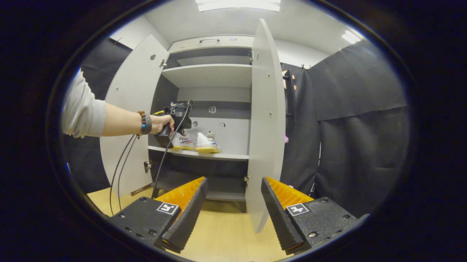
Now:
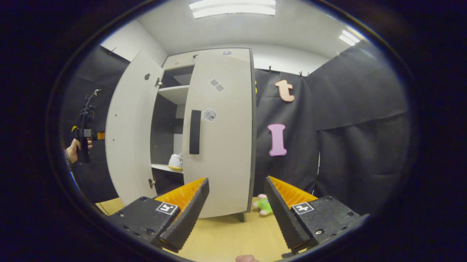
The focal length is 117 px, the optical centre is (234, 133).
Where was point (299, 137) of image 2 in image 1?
[301, 126]
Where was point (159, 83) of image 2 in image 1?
[164, 65]
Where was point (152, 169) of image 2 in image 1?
[149, 151]
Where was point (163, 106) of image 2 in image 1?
[165, 86]
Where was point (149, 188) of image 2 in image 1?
[144, 173]
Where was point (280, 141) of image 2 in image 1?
[281, 129]
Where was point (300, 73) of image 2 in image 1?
[302, 66]
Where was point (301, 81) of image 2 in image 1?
[303, 73]
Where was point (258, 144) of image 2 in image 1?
hidden
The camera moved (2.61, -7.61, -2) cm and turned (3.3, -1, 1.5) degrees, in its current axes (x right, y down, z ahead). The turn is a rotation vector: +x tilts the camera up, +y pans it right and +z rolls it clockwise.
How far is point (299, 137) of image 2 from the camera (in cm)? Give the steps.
In image 1: (301, 126)
Lens distortion: too large to triangulate
Depth by eye: about 100.7 cm
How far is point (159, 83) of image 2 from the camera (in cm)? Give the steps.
In image 1: (164, 65)
Lens distortion: too large to triangulate
Depth by eye: about 48.4 cm
